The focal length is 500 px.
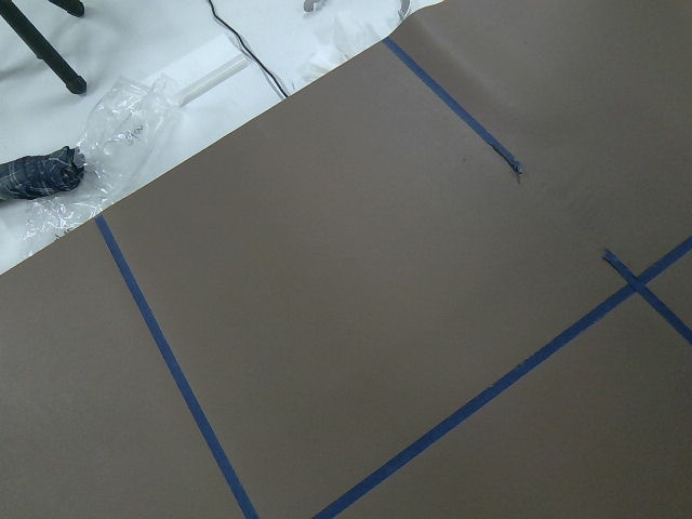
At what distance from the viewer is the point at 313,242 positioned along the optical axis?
52.1cm

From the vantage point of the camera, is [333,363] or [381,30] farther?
[381,30]

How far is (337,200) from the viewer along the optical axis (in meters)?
0.54

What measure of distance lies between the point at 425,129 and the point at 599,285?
0.795ft

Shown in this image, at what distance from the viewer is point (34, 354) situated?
0.51m

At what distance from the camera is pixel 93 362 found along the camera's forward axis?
1.645 feet

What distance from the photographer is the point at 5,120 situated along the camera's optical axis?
0.79m

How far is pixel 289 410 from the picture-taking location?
45.9 centimetres

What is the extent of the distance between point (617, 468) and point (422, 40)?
49.6 cm

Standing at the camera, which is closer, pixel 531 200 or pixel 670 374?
pixel 670 374

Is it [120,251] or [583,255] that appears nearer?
[583,255]

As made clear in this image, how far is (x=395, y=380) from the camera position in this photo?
0.46 meters

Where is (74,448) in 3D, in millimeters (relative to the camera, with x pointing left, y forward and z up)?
(256, 471, -174)

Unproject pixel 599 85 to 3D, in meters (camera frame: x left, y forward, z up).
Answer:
(-0.278, 0.551, 0.194)

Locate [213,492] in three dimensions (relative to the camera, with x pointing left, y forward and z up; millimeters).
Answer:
(117, 440, -202)

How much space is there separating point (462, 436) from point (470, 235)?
192 millimetres

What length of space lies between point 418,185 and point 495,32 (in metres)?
0.23

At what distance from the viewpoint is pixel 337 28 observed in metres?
0.77

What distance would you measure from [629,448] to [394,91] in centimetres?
42.9

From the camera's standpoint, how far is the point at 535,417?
43.1cm

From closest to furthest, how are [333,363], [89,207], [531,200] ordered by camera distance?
[333,363] → [531,200] → [89,207]

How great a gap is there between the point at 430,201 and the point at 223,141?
251 mm

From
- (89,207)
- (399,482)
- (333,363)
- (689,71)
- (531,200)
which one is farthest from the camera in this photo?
(89,207)
